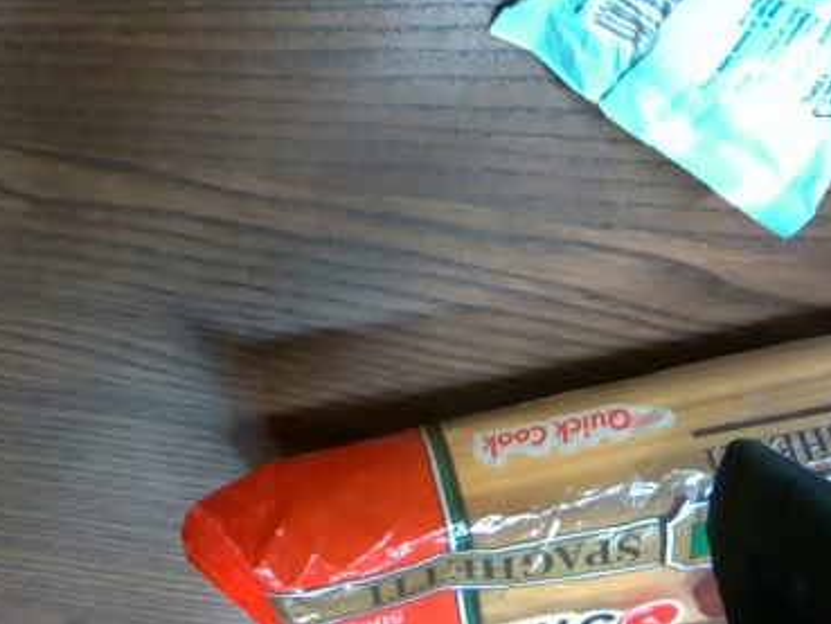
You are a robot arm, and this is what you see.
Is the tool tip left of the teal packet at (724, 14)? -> yes
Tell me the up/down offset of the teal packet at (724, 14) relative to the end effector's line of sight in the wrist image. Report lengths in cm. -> up: 4.3 cm
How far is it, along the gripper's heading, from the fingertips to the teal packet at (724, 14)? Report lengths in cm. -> 9.3 cm
